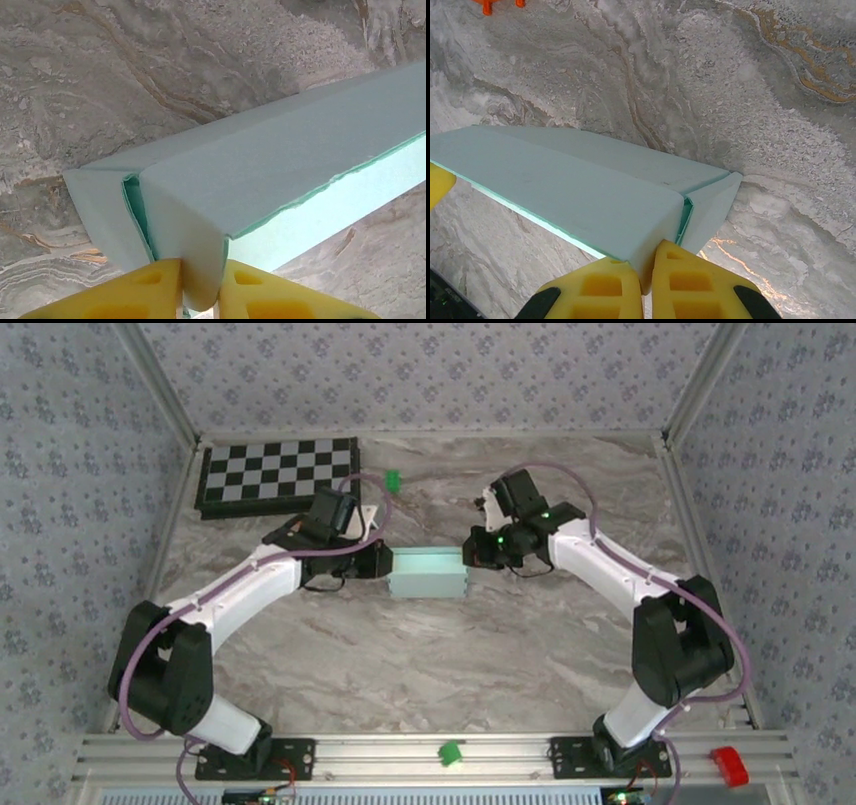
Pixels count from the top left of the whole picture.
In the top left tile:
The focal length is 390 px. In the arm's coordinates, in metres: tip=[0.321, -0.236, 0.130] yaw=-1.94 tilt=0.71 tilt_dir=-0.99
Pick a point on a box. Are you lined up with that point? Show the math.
Box: pixel (296, 154)
Spot straight below the gripper: (196, 282)
Gap right in the picture ≈ 0.024 m
Gap up in the picture ≈ 0.031 m
Picture right, in the arm's axes = (cos(yaw), sin(yaw)) = (cos(-1.94), sin(-1.94)) = (-0.361, -0.933)
Picture up, in the arm's axes = (-sin(yaw), cos(yaw)) = (0.933, -0.361)
Move = gap right * picture right + gap up * picture up = 0.024 * (-0.361, -0.933) + 0.031 * (0.933, -0.361) = (0.020, -0.034) m
Target = tip + move = (0.321, -0.236) + (0.020, -0.034) = (0.341, -0.270) m
Distance to move = sqrt(0.020^2 + (-0.034)^2) = 0.039 m
Lined up (within 0.02 m)? 0.039 >= 0.02, so no
